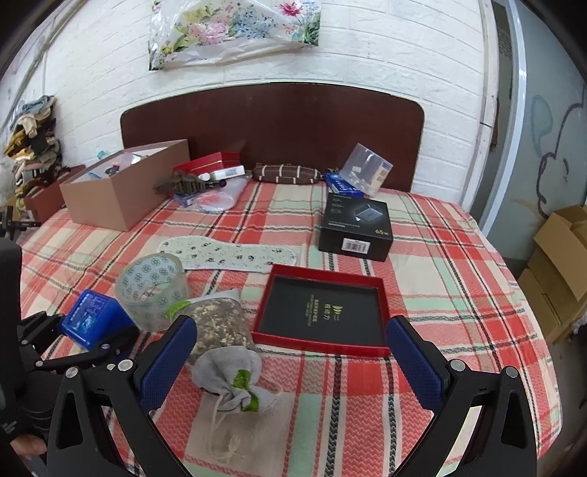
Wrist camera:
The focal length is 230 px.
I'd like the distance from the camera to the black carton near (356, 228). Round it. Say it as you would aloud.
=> Twenty-seven centimetres.
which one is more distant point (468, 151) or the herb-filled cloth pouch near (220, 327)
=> Point (468, 151).
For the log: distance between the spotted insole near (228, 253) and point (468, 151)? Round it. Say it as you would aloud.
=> Sixty centimetres.
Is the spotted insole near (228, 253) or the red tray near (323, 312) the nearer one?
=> The red tray.
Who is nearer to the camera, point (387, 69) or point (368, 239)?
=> Point (368, 239).
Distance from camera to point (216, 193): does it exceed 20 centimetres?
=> Yep.
